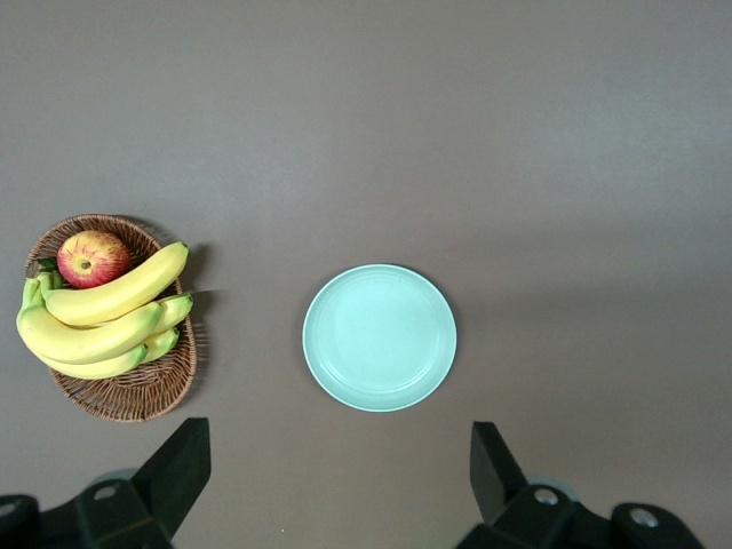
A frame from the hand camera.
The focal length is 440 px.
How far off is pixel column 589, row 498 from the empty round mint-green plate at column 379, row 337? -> Best guess: 383 mm.
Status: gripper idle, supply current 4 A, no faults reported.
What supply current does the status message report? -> 4 A
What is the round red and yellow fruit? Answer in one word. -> Apple
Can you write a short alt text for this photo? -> A basket of fruit and an empty plate sit on a plain grey surface, with two black robot gripper parts at the bottom edge.
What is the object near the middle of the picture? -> It is an empty, round, mint-green plate.
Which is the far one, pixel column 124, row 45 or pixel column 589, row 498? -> That's pixel column 589, row 498.
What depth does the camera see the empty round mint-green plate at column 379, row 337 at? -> Estimated at 594 mm.
